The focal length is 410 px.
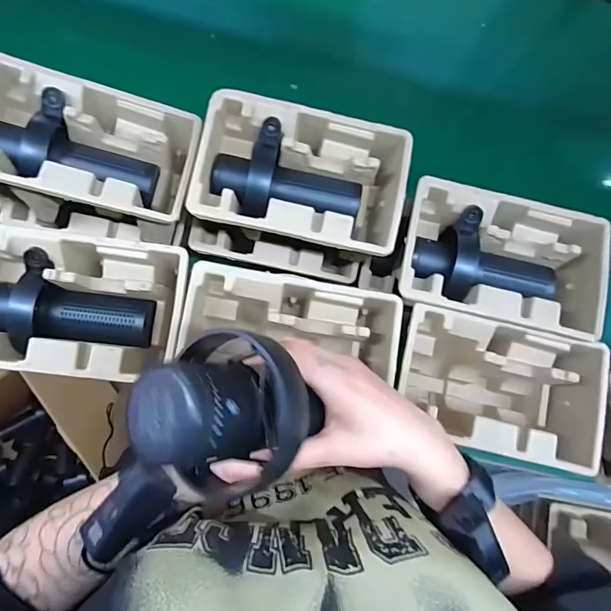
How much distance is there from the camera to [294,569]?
0.234 metres

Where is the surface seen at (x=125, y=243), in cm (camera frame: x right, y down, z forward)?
(-18.7, -6.4, 42.8)

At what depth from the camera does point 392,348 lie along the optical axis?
17.22 inches

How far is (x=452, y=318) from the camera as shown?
0.448 m

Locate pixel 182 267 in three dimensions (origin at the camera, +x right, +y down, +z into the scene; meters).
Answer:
(-0.128, -0.039, 0.428)

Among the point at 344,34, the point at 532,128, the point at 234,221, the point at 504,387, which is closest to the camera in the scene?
the point at 234,221

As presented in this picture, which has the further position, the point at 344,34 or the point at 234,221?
the point at 344,34

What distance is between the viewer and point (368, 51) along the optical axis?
102.8 cm

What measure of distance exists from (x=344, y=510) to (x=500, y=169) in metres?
1.183

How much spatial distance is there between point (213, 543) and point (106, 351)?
0.239 m

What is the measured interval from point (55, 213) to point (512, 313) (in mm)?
551

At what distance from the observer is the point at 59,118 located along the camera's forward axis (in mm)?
458

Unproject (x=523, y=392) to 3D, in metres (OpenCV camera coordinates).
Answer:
(0.273, 0.109, 0.518)

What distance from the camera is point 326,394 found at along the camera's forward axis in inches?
11.19

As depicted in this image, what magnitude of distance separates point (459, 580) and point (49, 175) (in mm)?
490

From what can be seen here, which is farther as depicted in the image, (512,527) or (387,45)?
(387,45)

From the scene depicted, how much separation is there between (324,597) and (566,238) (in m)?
0.470

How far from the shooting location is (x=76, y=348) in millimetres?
408

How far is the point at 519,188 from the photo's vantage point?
1.220 metres

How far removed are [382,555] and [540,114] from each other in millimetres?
1186

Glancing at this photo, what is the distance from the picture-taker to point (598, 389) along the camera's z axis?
0.456 metres

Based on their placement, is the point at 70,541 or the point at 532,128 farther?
the point at 532,128

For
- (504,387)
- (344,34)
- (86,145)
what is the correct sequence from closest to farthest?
(86,145)
(504,387)
(344,34)
